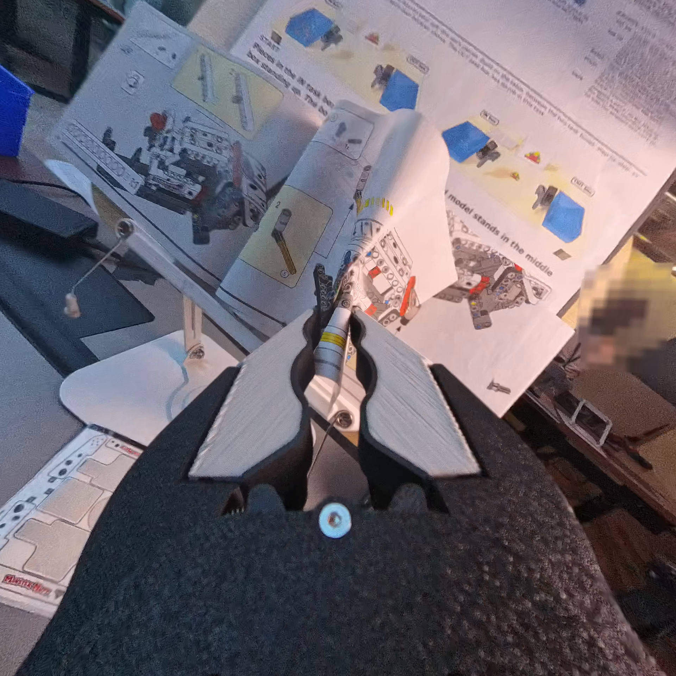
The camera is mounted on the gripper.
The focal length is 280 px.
**How far back from the lens is the point at (352, 45)? Tell me briefly.**
The distance from the camera to the point at (352, 45) is 0.193 metres.

**What depth would a depth sensor at the camera report for the point at (506, 482)? Tell me briefly.**
Relative to the camera, the point at (506, 482) sits at a depth of 0.062 metres.

**How far is the point at (152, 368) from me, looking through this camera? Tell me briefly.**
The point at (152, 368) appears at a camera distance of 0.306 metres.

**Distance of the point at (223, 569) from the lens? Tell me briefly.**
From where the picture was taken, the point at (223, 569) is about 0.046 metres away.

